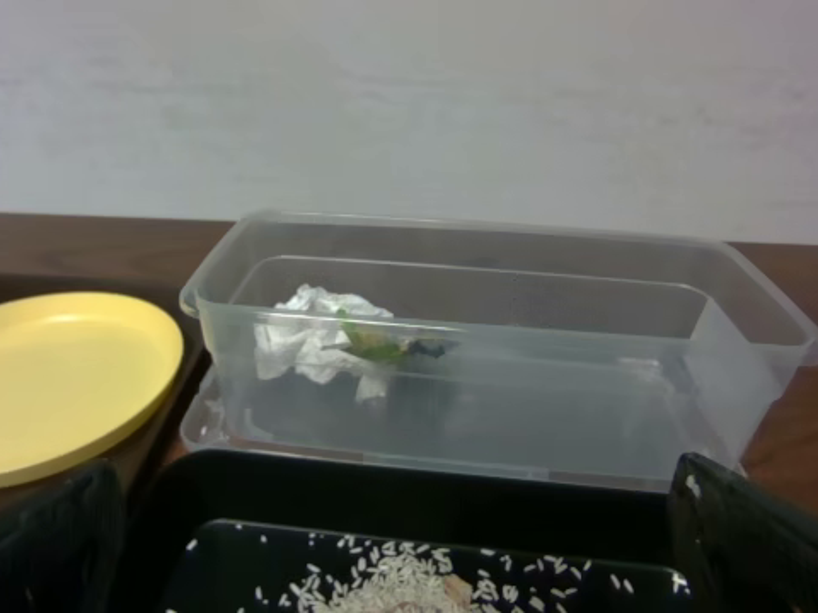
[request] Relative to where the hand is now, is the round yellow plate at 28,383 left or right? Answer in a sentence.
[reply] The lateral correction needed for the round yellow plate at 28,383 is to the left.
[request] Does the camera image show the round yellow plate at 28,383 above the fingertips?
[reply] Yes.
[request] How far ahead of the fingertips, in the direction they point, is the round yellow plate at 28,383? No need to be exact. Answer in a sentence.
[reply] In the pointing direction, the distance still to close between the jaws and the round yellow plate at 28,383 is 23 cm.
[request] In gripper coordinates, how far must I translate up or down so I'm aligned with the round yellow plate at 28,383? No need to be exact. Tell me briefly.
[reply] Go 13 cm down.
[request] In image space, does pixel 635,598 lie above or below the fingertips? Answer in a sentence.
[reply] Pixel 635,598 appears below the fingertips in the image.
